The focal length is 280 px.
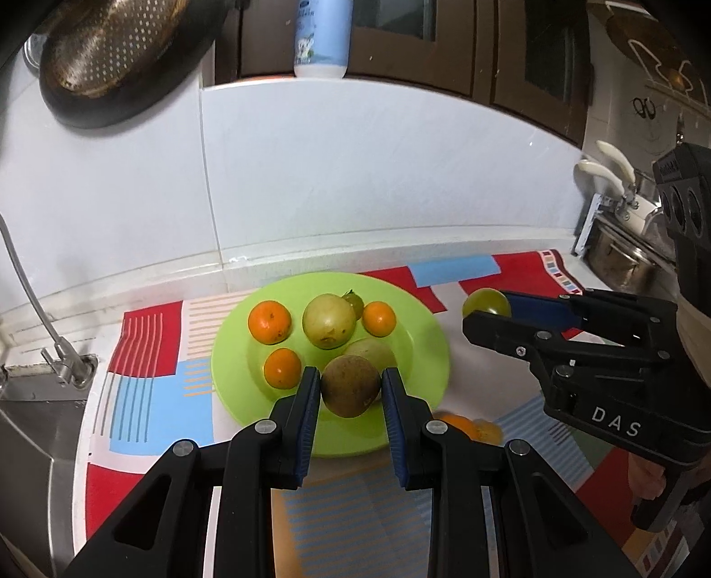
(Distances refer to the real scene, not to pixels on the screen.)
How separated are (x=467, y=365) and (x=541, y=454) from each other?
0.118 meters

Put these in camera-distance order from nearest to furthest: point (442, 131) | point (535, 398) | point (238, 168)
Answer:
point (535, 398), point (238, 168), point (442, 131)

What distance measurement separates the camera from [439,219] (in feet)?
1.215

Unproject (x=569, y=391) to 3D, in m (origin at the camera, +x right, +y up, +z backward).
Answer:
(0.068, -0.031, -0.064)

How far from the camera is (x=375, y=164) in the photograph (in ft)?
0.976

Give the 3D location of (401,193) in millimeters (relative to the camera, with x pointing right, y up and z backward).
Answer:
(57, 119, -329)

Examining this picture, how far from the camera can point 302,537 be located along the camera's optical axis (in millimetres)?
123

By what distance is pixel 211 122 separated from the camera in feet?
0.692

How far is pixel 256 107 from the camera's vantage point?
0.219 metres

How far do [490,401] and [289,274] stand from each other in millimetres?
260

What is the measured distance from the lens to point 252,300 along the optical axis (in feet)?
0.933

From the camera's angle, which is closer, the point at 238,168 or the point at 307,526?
the point at 307,526

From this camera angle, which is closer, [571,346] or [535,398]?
[571,346]

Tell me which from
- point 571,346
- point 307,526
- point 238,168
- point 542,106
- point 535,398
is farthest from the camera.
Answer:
point 542,106

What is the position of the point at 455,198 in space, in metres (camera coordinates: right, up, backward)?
(0.140, 0.129, -0.358)

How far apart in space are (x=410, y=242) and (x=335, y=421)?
0.255 m

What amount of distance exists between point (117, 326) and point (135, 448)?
17.9 centimetres

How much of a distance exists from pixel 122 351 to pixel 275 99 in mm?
308

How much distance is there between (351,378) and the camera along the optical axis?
0.368 feet

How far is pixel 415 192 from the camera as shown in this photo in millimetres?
335

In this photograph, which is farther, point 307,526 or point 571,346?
point 307,526

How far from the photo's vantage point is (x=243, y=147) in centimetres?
23.9

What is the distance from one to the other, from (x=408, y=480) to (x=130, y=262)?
35.6 cm
